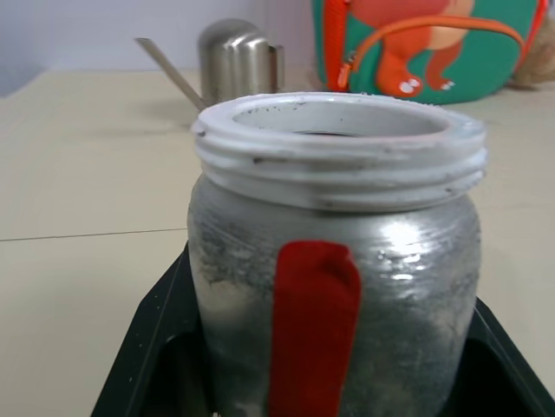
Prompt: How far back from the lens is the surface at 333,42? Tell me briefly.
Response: 43.6 centimetres or so.

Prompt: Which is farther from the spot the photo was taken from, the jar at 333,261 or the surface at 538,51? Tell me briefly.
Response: The surface at 538,51 is deeper.

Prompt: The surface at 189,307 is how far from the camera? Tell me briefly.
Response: Somewhere near 6.3 centimetres.

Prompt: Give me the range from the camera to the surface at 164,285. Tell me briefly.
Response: Looks like 6.9 centimetres.

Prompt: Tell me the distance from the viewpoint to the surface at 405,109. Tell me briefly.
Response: It's 7.3 centimetres away.

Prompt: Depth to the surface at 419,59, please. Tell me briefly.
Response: It's about 39.7 centimetres away.

